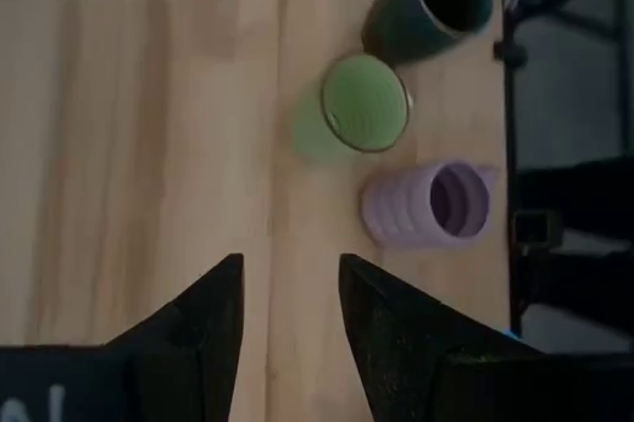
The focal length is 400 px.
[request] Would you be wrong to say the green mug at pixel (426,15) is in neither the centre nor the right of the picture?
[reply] yes
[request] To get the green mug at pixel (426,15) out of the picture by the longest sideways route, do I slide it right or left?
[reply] left
